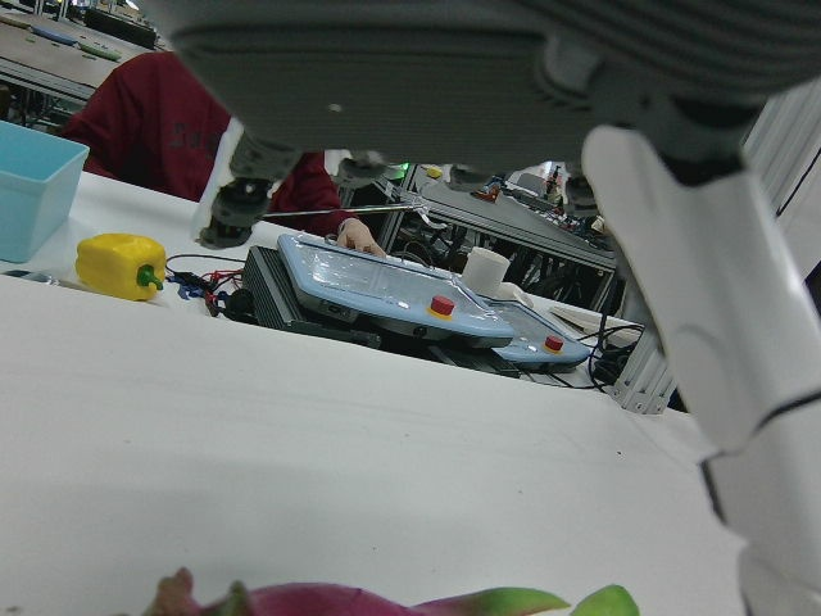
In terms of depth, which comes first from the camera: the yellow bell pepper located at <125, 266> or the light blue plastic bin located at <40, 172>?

the yellow bell pepper

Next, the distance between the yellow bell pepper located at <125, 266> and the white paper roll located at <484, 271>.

0.740 metres

